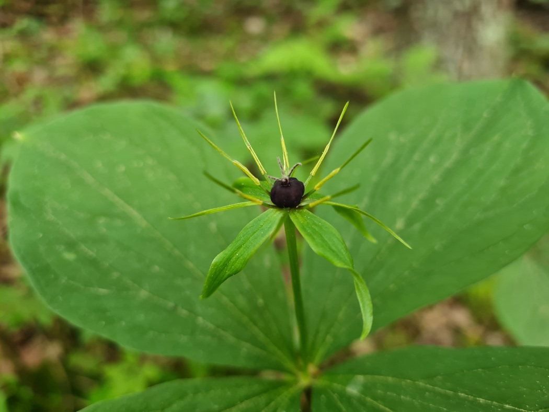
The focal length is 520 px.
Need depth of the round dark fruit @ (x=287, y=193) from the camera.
That's 12.7 cm.

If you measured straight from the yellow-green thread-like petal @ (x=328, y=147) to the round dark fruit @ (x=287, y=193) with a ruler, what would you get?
Close to 1.7 cm.

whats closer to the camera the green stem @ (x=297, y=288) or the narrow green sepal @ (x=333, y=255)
The narrow green sepal, it seems.

